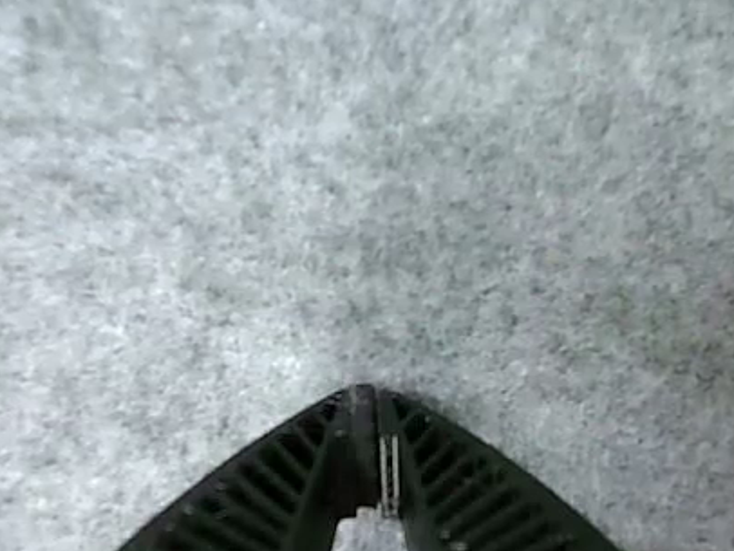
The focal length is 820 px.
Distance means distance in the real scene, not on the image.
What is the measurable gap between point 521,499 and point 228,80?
64 mm

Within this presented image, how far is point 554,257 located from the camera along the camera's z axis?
0.372 ft

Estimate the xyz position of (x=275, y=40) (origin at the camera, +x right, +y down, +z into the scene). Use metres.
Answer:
(-0.012, -0.030, 0.106)

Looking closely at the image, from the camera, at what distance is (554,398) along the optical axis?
0.120 m

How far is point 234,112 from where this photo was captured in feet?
0.357

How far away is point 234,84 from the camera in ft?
0.353

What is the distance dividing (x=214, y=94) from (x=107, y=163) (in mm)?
17

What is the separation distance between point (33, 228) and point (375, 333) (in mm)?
49

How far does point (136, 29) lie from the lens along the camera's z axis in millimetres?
106

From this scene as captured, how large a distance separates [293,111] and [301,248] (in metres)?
0.019

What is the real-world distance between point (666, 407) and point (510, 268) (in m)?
0.032

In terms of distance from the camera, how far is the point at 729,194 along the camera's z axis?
110 mm

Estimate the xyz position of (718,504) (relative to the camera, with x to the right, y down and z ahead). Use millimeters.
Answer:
(54, 35, 125)

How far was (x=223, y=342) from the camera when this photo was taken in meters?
0.119

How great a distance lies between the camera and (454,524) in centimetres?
9.4

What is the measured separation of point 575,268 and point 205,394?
0.057 metres

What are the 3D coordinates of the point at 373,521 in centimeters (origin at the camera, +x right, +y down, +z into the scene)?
(0.1, 3.8, 12.8)

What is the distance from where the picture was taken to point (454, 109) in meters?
0.108
